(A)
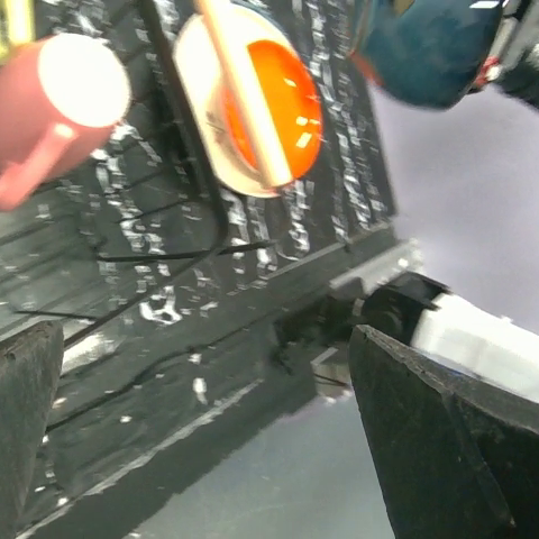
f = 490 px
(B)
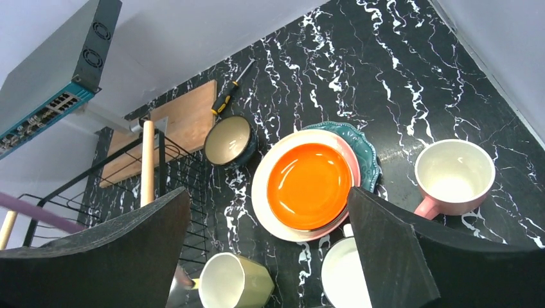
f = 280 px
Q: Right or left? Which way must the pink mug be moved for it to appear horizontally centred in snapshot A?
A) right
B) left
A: A
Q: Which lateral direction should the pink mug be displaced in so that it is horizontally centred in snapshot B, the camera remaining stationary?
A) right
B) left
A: B
